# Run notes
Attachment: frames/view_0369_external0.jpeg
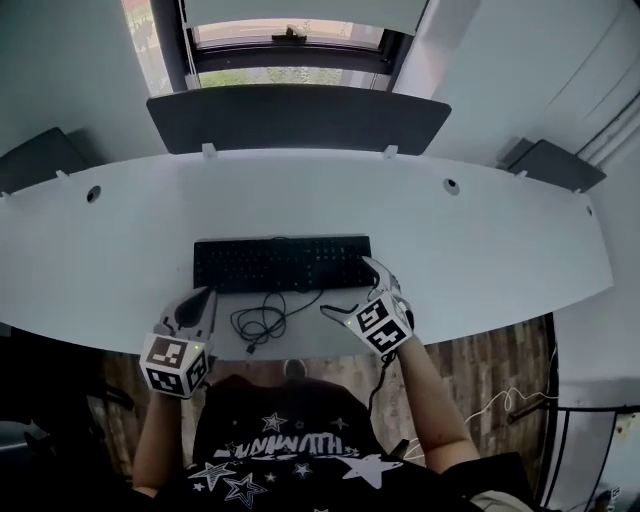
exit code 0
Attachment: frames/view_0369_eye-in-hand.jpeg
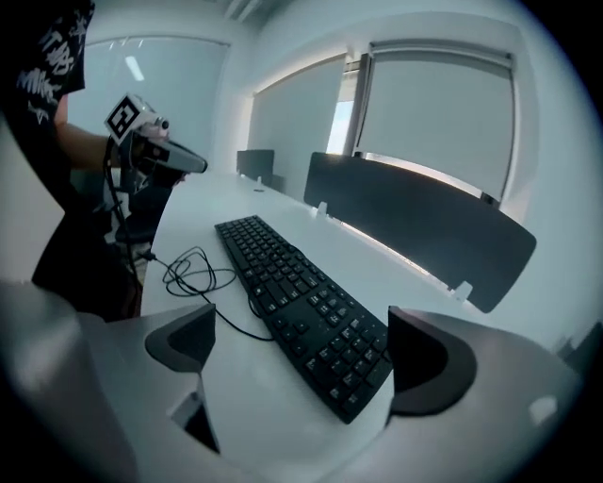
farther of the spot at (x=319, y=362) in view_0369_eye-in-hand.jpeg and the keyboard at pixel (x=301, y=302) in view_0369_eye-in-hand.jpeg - the keyboard at pixel (x=301, y=302) in view_0369_eye-in-hand.jpeg
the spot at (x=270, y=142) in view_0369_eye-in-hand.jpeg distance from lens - 108cm
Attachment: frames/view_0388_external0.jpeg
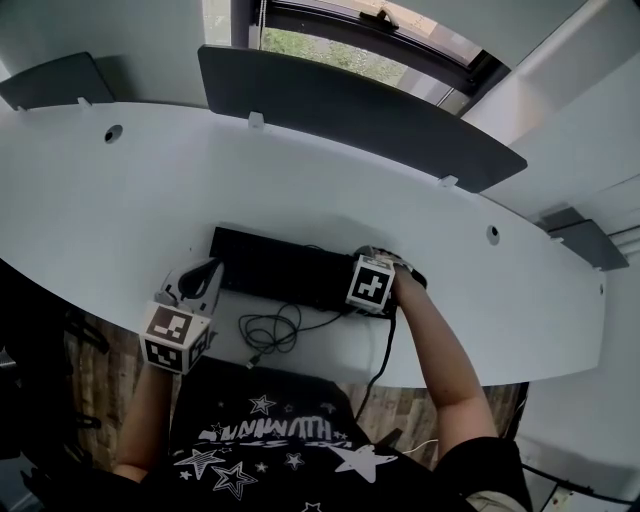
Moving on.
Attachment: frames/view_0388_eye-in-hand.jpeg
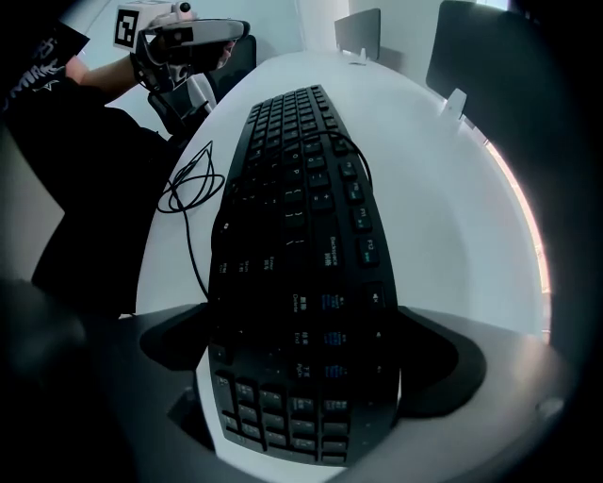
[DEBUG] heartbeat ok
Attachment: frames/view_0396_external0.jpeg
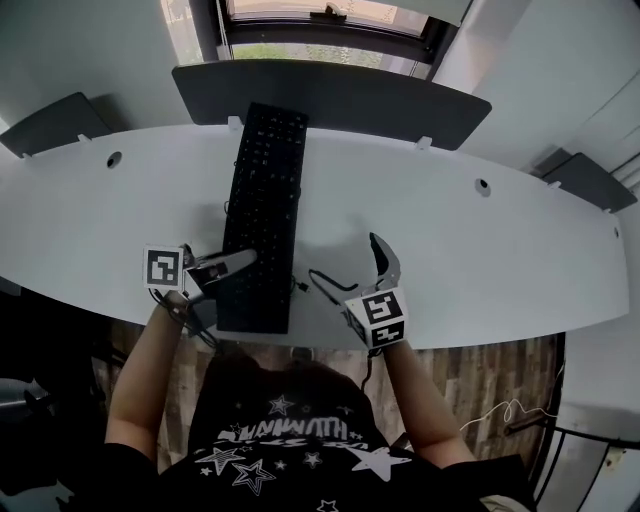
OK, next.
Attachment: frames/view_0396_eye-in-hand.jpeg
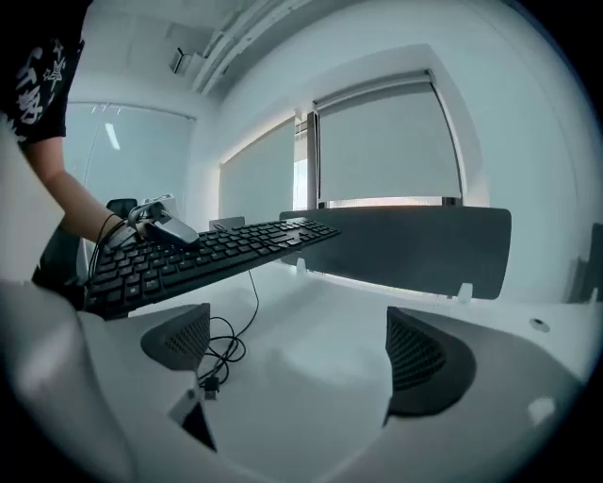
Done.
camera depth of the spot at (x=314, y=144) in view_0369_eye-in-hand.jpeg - 76cm
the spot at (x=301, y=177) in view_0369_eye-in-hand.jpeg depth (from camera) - 89cm
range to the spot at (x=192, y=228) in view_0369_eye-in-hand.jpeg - 34cm
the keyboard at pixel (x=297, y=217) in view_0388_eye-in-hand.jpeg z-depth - 11cm
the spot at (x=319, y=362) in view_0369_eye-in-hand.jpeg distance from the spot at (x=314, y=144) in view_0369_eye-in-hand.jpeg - 94cm
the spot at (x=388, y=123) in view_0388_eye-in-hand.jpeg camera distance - 15cm
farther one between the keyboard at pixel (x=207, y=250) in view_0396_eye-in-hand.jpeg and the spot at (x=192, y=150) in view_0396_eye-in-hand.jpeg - the spot at (x=192, y=150) in view_0396_eye-in-hand.jpeg
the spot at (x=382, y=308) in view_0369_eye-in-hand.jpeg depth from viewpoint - 22cm
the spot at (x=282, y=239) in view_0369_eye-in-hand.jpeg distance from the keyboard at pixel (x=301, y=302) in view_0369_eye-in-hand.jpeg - 16cm
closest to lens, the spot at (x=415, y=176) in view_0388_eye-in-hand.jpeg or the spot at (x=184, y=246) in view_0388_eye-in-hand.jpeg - the spot at (x=415, y=176) in view_0388_eye-in-hand.jpeg
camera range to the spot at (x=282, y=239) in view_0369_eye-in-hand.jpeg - 32cm
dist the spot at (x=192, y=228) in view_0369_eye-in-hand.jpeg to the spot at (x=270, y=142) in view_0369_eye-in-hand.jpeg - 109cm
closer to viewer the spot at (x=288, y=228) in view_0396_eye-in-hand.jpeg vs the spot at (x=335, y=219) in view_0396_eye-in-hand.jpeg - the spot at (x=288, y=228) in view_0396_eye-in-hand.jpeg
